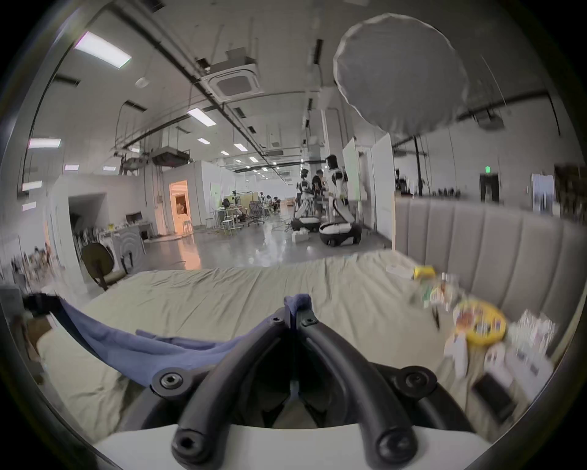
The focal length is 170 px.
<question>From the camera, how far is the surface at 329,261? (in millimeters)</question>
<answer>1001</answer>
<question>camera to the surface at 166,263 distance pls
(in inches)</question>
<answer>115.8</answer>
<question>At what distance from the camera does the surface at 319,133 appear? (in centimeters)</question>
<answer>664.5</answer>
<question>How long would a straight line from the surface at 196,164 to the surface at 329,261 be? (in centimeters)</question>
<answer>753.9</answer>
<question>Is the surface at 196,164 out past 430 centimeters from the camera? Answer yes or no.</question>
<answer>yes</answer>
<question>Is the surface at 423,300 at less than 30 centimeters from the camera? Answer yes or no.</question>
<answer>no</answer>
